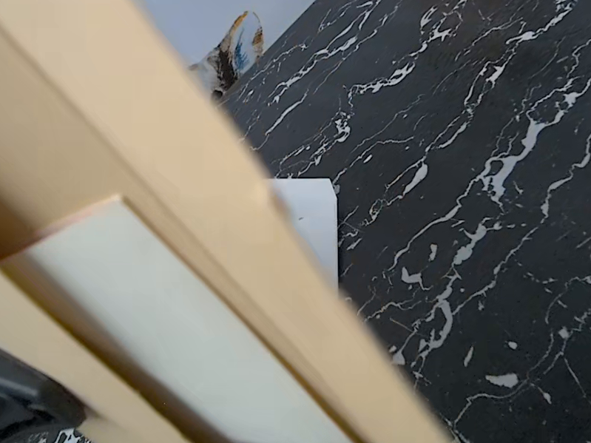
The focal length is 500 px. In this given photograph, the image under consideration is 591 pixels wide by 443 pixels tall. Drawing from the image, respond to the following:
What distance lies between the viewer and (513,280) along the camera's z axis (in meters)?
0.272

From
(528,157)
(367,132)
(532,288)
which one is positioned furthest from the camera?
(367,132)

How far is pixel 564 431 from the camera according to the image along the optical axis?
0.724ft

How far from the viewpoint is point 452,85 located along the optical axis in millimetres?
389

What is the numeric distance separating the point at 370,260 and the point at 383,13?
0.291 metres

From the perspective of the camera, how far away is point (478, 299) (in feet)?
0.908

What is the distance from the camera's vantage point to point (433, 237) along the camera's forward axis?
0.318m

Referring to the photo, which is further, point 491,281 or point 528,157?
point 528,157

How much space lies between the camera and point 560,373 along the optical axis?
0.234 metres

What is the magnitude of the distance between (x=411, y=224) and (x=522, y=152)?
82 millimetres

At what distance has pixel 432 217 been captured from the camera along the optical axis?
12.88 inches

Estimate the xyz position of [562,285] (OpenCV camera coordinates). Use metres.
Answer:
(0.137, 0.030, 0.255)

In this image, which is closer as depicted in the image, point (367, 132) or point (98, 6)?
point (98, 6)

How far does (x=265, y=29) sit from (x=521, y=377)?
57.6 cm

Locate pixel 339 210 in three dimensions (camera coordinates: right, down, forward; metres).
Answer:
(0.033, -0.009, 0.381)

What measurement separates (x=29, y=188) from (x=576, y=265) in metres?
0.265

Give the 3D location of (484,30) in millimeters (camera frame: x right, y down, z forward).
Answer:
(157, -149, 404)

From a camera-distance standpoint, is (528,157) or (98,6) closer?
(98,6)

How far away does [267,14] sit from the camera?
27.02 inches

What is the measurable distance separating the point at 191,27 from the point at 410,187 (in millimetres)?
428

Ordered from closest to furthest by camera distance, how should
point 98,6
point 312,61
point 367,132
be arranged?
1. point 98,6
2. point 367,132
3. point 312,61

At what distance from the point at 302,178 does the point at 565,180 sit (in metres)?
0.209

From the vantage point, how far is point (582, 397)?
0.735 feet
